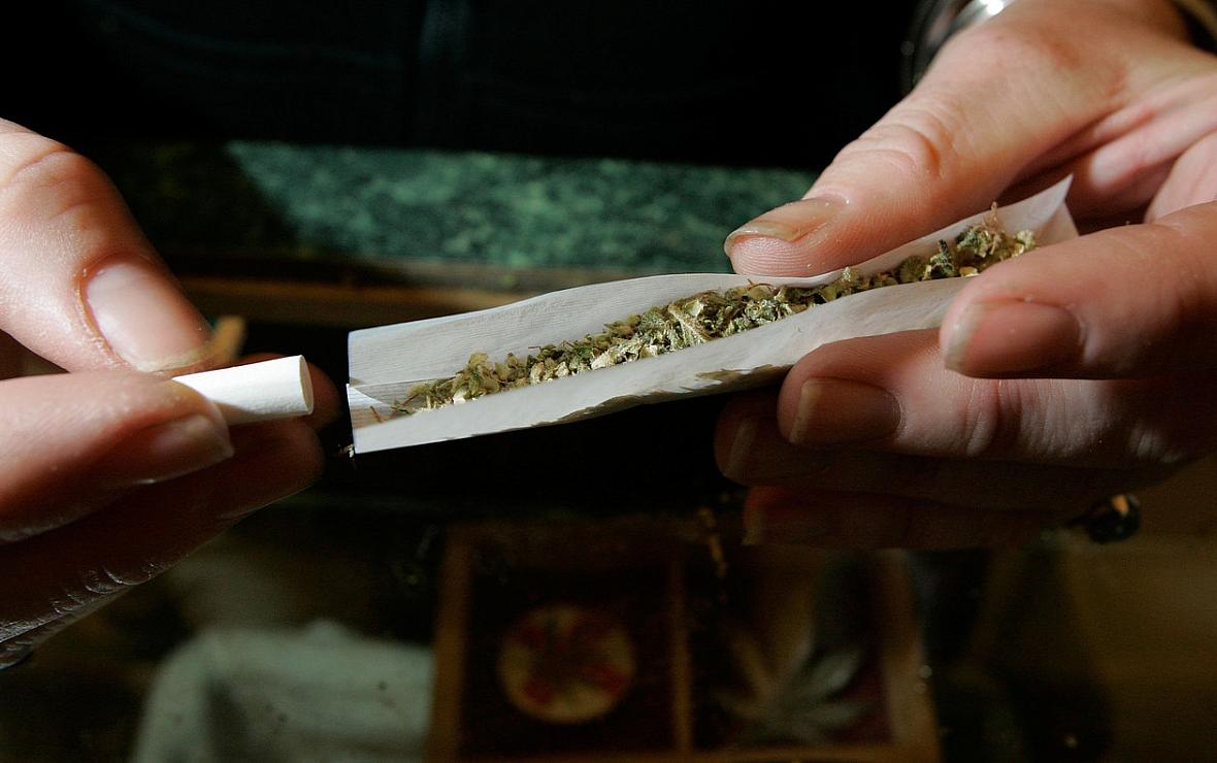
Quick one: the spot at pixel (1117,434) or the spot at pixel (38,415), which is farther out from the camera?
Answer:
The spot at pixel (1117,434)
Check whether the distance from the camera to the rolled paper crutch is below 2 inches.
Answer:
No
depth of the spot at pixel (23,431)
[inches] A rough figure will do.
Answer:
~5 inches
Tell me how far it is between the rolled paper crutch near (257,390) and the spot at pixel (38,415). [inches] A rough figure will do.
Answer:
~1 inch
